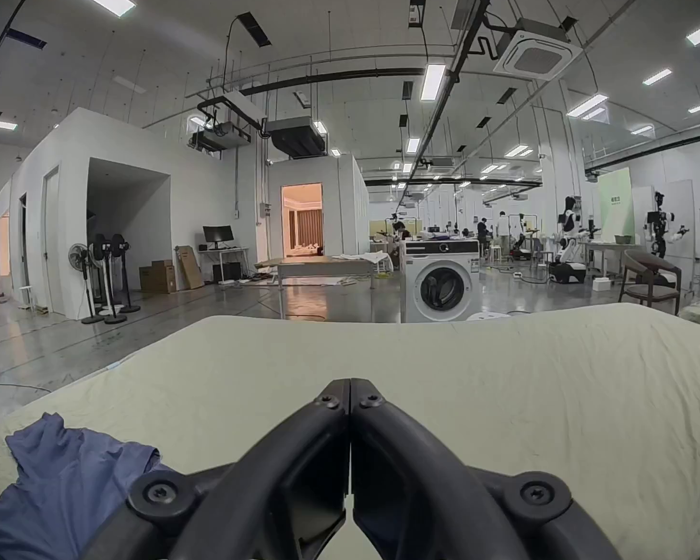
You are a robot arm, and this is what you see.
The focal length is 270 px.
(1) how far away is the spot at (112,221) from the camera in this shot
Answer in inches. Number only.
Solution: 175
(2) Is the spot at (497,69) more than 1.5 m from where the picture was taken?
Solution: yes
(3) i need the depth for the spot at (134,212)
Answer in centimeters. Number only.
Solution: 440
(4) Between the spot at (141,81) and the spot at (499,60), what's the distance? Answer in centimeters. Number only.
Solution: 770
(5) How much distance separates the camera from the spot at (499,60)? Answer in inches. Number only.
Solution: 97
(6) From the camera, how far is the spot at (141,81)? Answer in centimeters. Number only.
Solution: 417
